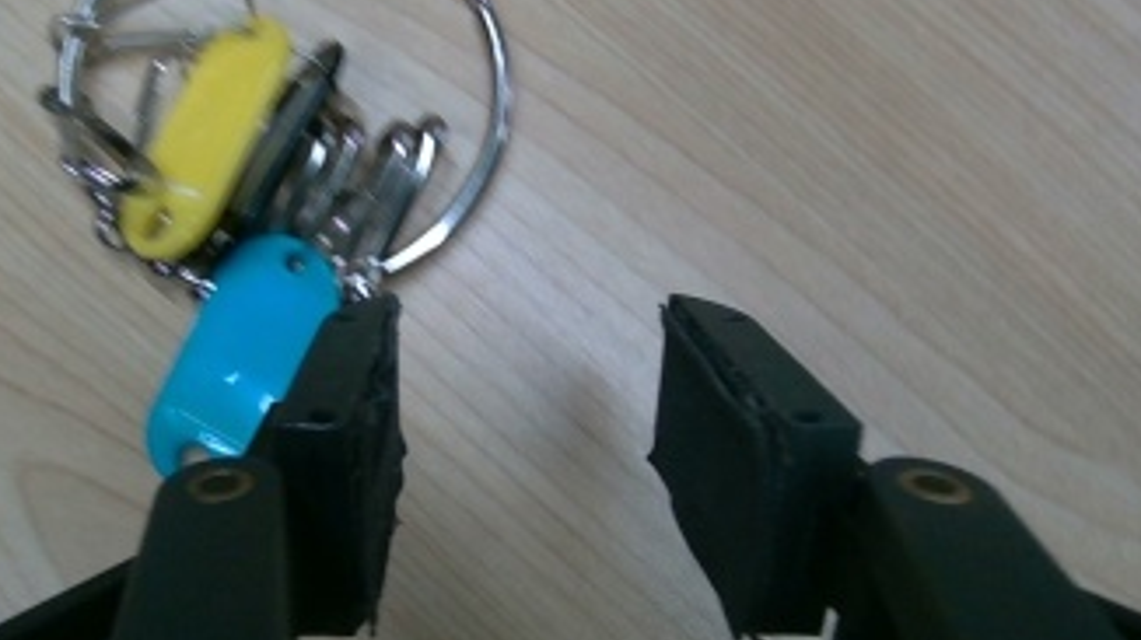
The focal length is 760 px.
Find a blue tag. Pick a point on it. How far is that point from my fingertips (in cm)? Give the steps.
Where the fingertips would meet: at (528, 351), depth ≈ 11.2 cm
Blue tag: at (274, 299), depth ≈ 12.5 cm
Ahead = object depth - fingertip depth = 12.5 - 11.2 = 1.3 cm
Right of the fingertips ≈ -4.1 cm
Down from the fingertips ≈ -0.8 cm
Distance = √(ahead² + right² + down²) = √(1.3² + (-4.1)² + (-0.8)²) = 4.4 cm
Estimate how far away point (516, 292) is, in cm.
14.0
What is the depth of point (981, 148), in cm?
14.7
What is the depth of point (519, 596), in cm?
13.0
